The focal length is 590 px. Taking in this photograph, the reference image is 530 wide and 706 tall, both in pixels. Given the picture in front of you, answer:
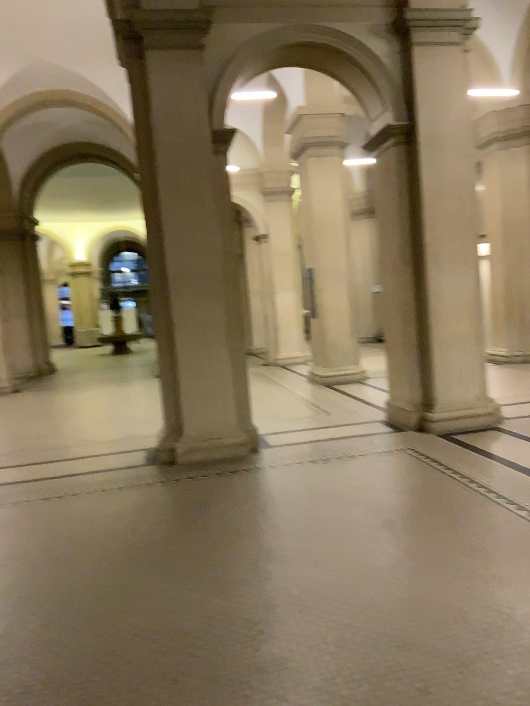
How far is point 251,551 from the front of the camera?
3.53m

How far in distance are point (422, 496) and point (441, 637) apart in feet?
5.90

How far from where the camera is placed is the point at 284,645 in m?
2.54

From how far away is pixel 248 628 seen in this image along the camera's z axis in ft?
8.81

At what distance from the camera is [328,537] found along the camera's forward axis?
12.0 feet

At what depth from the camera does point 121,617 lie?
2871mm

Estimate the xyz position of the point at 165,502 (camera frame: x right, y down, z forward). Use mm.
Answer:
(-765, 1222, 4582)

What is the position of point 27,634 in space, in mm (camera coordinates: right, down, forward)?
(-1125, 1378, 2801)

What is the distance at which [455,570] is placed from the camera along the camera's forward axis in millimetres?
3064

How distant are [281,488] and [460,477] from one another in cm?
141

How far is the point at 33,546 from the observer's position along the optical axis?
3920mm

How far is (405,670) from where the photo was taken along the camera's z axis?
2.29 meters

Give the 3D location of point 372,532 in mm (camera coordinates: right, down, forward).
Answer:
(678, 1166, 3664)

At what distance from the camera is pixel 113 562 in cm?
354
